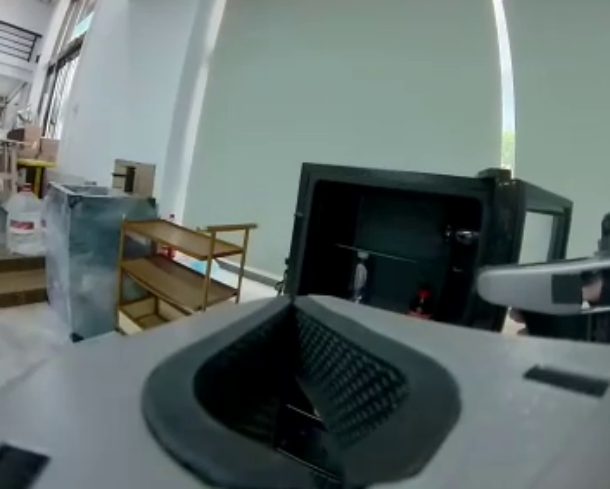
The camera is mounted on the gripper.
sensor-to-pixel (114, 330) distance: 4.6 feet
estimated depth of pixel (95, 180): 6.1 feet
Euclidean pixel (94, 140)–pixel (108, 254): 4.7 feet
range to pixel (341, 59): 3.6 feet
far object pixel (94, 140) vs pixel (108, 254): Pixel (94, 140)
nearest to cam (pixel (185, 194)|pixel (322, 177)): Pixel (322, 177)
